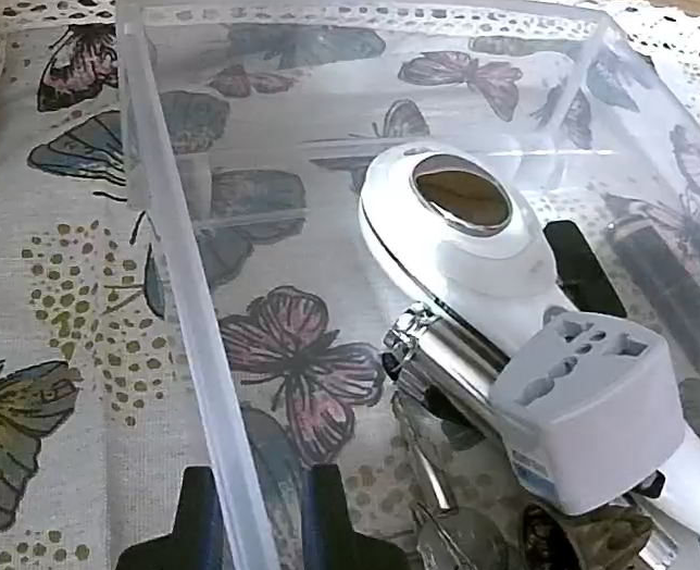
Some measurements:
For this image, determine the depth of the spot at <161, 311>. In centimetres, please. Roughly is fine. 19 centimetres
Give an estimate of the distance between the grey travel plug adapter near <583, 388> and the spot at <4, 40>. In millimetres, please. 239 millimetres
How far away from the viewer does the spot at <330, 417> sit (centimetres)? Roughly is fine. 18 centimetres
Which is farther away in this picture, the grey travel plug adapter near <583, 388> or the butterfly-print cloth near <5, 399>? the butterfly-print cloth
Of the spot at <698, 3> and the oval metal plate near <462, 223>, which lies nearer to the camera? the oval metal plate near <462, 223>
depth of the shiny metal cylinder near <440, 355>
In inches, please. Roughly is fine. 7 inches
